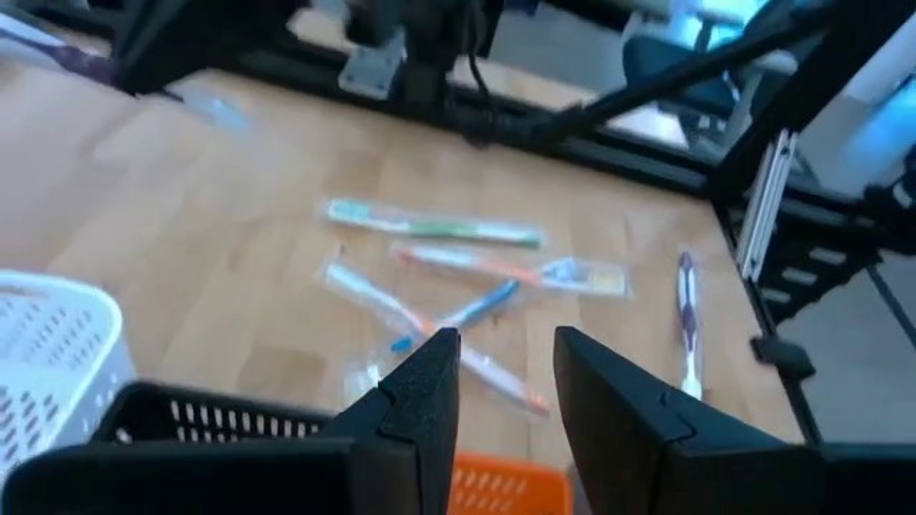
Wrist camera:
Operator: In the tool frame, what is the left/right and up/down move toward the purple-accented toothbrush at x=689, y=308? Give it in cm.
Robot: right by 19.0 cm, down by 12.2 cm
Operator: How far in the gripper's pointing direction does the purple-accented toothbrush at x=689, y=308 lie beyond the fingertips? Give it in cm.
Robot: 27.4 cm
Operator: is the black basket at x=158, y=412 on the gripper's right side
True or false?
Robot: false
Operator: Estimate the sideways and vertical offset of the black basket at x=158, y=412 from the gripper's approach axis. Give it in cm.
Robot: left by 16.0 cm, down by 9.2 cm
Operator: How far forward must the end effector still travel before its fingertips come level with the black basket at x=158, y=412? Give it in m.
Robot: 0.090 m
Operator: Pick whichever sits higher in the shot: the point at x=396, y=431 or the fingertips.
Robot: the fingertips
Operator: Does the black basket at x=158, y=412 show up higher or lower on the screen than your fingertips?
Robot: lower
